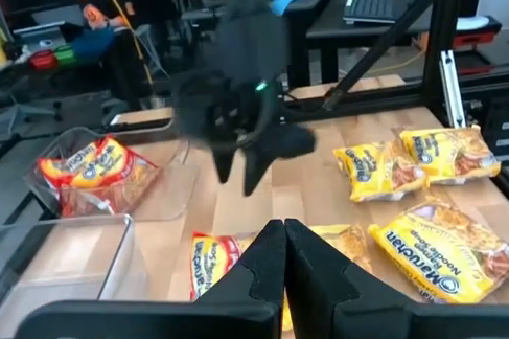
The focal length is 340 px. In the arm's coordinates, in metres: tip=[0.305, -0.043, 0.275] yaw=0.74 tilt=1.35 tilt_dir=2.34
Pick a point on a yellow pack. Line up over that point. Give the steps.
Yellow pack: at (457, 260)
Spot straight below the gripper: below the image
Error right in the image ≈ 0.189 m
Error up in the image ≈ 0.178 m
Image right, in the arm's axes = (cos(yaw), sin(yaw)) = (cos(0.74), sin(0.74)) = (0.738, 0.674)
Image up, in the arm's axes = (-sin(yaw), cos(yaw)) = (-0.674, 0.738)
Move = error right × image right + error up × image up = 0.189 × (0.738, 0.674) + 0.178 × (-0.674, 0.738) = (0.020, 0.259) m
Goal = tip + move = (0.305, -0.043) + (0.020, 0.259) = (0.325, 0.216) m
Distance to move = √(0.020² + 0.259²) = 0.260 m
Lined up before the move (within 0.02 m)? 0.260 ≥ 0.02, so no
